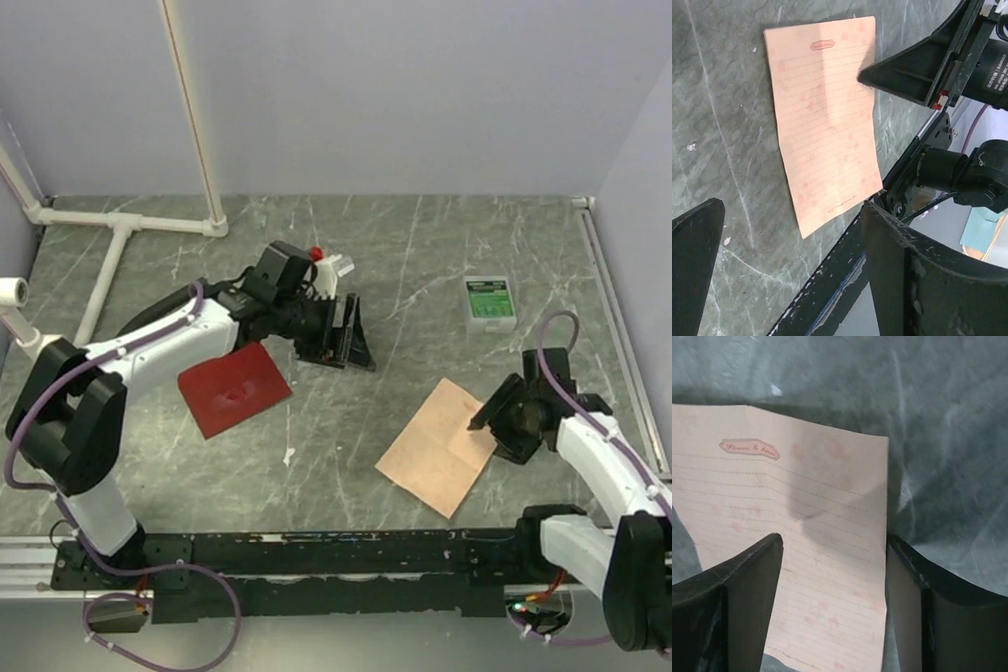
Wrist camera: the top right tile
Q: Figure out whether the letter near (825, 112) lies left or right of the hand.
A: right
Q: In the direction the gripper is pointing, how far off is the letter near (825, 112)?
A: around 0.174 metres
